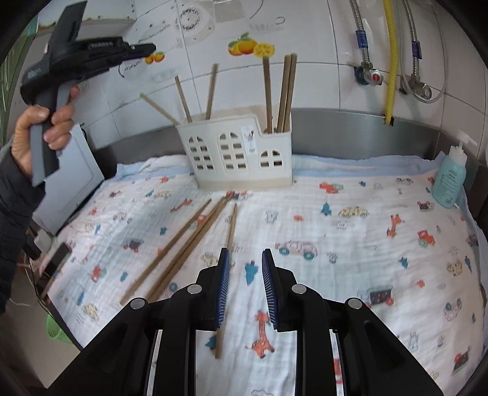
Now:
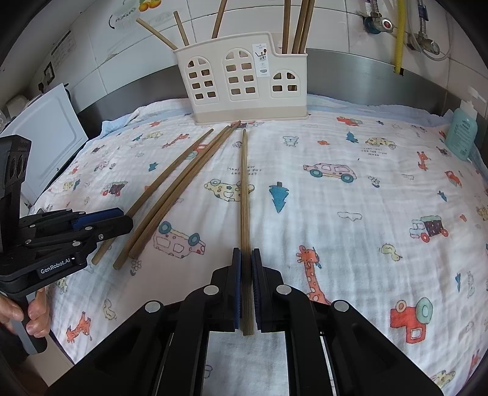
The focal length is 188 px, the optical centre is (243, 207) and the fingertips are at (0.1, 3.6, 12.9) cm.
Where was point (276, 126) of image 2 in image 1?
[262, 199]
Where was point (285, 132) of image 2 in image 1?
[269, 207]
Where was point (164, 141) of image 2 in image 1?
[172, 204]
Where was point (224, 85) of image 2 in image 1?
[219, 160]
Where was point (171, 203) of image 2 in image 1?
[177, 269]
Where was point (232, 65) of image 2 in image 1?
[225, 144]
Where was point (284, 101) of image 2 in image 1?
[271, 174]
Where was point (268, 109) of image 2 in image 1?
[257, 181]
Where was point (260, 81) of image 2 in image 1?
[249, 159]
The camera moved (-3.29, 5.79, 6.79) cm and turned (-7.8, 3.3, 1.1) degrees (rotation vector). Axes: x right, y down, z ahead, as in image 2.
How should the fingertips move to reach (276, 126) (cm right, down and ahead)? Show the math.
Same point in image 1: (262, 199)
Lens distortion: too large to triangulate
Depth by eye ≈ 24.8 cm
Right of the camera ≈ 4.8 cm
Down from the camera ≈ -11.5 cm
From the fingertips = (right, down, depth) - fingertips = (4.8, -11.5, 24.8) - (0.1, 3.6, 12.9) = (4.7, -15.1, 11.9) cm
Between the fingers? no
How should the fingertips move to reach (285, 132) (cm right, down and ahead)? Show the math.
Same point in image 1: (269, 207)
Lens distortion: too large to triangulate
Depth by eye ≈ 23.4 cm
Right of the camera ≈ 5.7 cm
Down from the camera ≈ -10.0 cm
From the fingertips = (right, down, depth) - fingertips = (5.7, -10.0, 23.4) - (0.1, 3.6, 12.9) = (5.6, -13.6, 10.5) cm
Between the fingers? no
